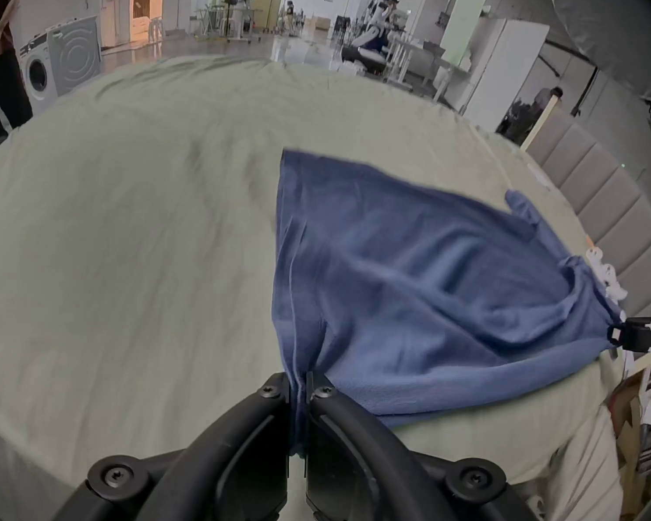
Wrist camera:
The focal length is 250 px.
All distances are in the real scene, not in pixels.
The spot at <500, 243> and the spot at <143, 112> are 0.64 meters apart.
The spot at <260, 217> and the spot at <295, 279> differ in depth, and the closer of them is the spot at <295, 279>.
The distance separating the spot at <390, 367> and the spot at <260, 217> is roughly 0.18 meters.
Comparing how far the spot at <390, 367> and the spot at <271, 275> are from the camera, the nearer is the spot at <390, 367>.
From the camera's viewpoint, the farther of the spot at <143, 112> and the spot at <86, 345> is the spot at <143, 112>.
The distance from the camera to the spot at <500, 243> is 0.30 meters.
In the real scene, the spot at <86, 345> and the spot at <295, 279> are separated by 0.18 meters, point to point.
